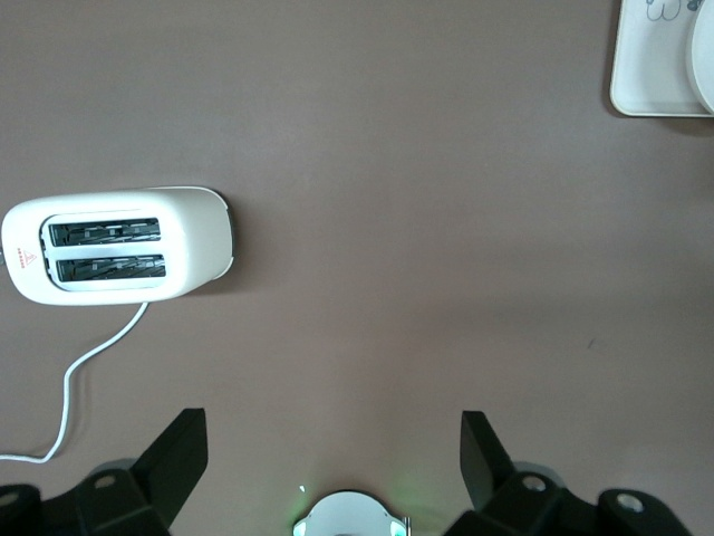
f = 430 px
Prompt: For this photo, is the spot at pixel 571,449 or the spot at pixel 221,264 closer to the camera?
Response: The spot at pixel 221,264 is the nearer one.

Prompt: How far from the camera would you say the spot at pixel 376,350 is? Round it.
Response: Maybe 67 cm.

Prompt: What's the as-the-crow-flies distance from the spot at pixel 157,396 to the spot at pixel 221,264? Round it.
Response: They're about 27 cm apart.

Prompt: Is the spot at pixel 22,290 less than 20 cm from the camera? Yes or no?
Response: No

